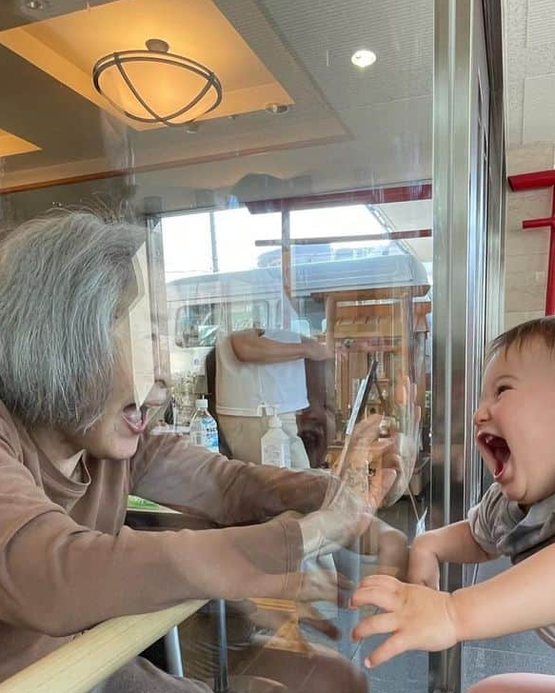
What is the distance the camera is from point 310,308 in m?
0.96

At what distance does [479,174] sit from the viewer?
2195 mm

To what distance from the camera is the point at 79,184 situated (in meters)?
0.74

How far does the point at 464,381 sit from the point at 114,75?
3.52 feet

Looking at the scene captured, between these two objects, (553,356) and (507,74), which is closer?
(553,356)

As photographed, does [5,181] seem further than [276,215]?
No

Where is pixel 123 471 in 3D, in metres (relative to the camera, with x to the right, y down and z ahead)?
(-0.21, 0.18, 0.86)

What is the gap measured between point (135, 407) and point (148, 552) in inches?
7.7

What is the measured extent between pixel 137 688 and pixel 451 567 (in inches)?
39.9

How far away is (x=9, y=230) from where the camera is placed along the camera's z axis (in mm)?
711

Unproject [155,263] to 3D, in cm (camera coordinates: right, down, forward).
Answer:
(-13, -8, 72)

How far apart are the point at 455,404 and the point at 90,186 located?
106 centimetres

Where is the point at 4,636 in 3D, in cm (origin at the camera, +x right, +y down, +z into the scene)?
(-30, 32, 66)

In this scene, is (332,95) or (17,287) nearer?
(17,287)

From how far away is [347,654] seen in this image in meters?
0.97

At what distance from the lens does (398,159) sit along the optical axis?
4.54 ft

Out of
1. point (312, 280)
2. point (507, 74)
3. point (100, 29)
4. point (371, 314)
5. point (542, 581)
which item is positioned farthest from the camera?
point (507, 74)

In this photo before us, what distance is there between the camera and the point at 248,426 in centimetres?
89

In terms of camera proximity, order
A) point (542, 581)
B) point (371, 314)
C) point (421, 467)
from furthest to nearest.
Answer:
point (421, 467) → point (371, 314) → point (542, 581)

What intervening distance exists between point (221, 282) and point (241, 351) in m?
0.09

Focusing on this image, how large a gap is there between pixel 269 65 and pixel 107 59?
0.91 ft

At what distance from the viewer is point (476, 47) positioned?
1784 millimetres

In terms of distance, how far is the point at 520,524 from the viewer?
857 millimetres
